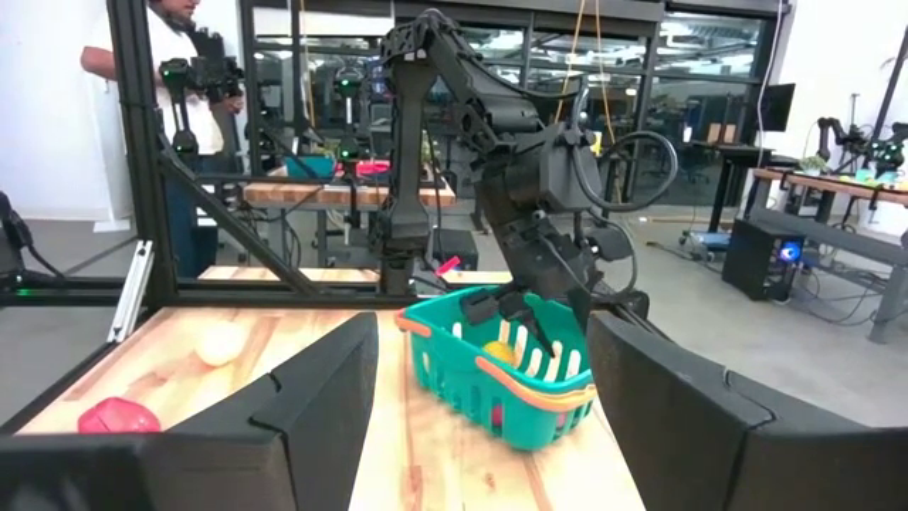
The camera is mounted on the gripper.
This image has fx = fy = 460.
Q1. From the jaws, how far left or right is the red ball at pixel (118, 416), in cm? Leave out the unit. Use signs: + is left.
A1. +30.1

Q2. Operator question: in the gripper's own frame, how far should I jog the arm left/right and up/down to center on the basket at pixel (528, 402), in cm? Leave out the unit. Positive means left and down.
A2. (-5.6, +21.9)

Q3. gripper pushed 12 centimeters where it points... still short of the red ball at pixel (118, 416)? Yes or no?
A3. yes

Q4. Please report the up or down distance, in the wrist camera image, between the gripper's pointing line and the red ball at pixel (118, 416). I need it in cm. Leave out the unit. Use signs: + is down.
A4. +21.3

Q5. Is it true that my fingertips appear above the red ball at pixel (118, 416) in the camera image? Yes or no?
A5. yes

